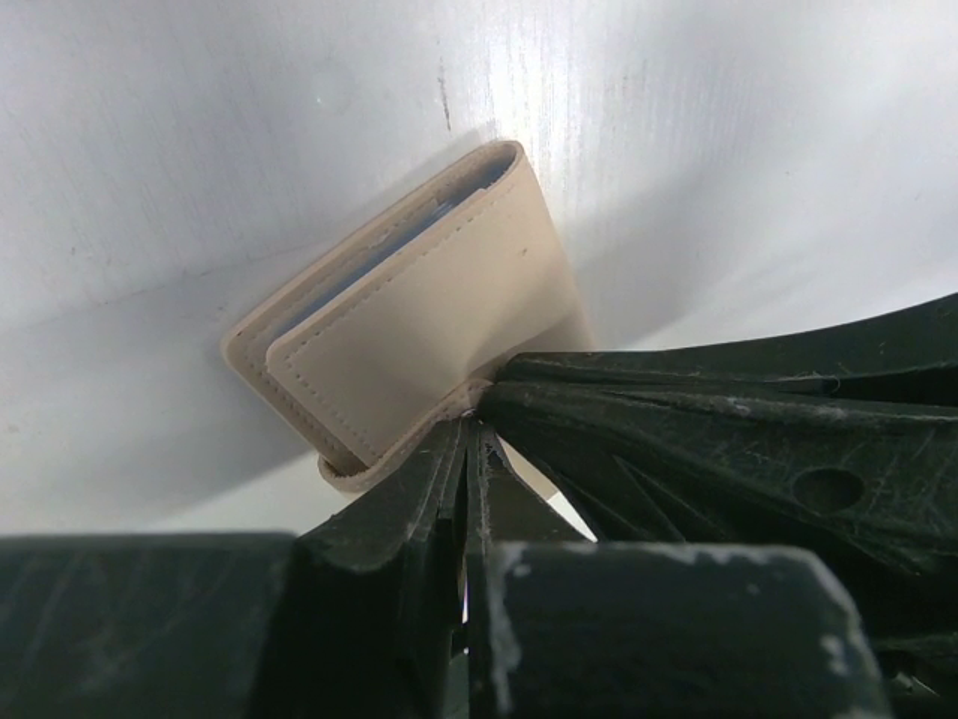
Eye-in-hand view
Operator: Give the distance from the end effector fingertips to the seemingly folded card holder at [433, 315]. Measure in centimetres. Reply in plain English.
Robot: Distance from the fingertips to the seemingly folded card holder: 3.3 centimetres.
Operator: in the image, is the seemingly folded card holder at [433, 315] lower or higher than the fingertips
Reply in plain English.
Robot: The seemingly folded card holder at [433, 315] is higher in the image.
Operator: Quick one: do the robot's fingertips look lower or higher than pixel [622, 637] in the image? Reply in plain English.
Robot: The robot's fingertips are higher in the image.
